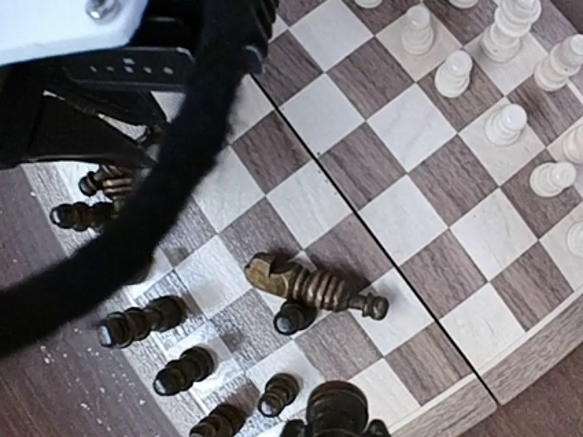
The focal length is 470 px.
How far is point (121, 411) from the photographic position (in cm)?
26.1

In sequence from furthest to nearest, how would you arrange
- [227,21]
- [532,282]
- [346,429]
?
[532,282] → [346,429] → [227,21]

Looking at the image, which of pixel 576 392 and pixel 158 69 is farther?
pixel 576 392

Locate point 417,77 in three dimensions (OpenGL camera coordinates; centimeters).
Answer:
(5.8, 6.5, -20.2)

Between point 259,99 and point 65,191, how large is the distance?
12.4 cm

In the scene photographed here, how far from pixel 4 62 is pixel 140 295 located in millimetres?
156

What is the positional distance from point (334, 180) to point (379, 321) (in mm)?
67

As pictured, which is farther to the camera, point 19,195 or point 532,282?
point 19,195

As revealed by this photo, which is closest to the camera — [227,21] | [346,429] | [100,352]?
[227,21]

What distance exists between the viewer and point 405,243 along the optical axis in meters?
0.202

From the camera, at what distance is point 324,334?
0.686 feet

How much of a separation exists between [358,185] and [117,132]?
106mm

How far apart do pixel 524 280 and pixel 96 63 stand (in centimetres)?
18.7

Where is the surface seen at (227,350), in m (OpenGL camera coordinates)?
(-0.032, -0.064, -0.220)

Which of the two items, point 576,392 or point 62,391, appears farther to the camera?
point 62,391

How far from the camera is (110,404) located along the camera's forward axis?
263 millimetres

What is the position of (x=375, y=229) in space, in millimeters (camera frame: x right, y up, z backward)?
(37, -5, -205)

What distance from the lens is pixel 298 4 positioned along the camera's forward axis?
0.707 ft

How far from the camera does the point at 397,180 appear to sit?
203 mm

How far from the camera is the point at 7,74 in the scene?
116 mm

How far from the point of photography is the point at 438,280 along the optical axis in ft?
0.650

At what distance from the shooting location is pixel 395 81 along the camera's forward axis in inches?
8.04
